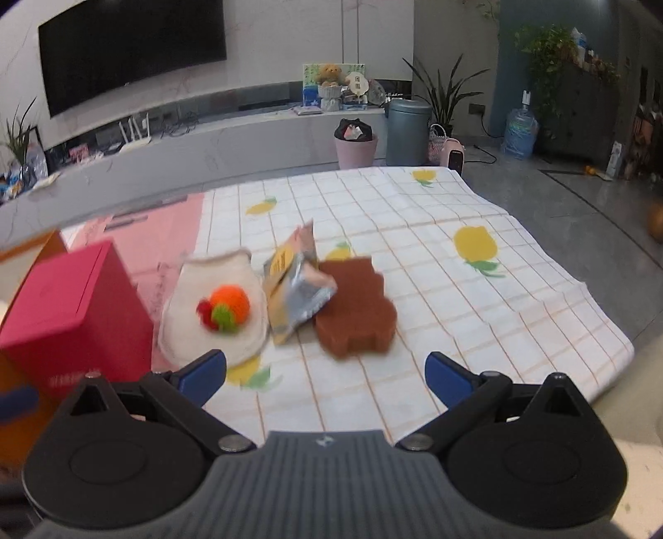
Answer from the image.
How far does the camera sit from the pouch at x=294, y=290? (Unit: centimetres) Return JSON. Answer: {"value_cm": 27.1}
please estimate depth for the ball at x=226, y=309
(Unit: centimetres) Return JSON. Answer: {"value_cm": 27.3}
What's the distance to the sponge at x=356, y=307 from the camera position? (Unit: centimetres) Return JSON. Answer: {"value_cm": 28.0}
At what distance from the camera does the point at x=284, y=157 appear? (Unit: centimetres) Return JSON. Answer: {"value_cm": 158.8}
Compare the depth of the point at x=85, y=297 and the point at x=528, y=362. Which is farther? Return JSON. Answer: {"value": "point at x=528, y=362"}
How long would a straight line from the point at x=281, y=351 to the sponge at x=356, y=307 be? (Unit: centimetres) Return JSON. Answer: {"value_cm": 8.1}
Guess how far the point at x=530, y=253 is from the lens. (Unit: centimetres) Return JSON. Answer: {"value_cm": 39.4}
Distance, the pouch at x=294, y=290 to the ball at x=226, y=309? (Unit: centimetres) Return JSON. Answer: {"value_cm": 6.6}
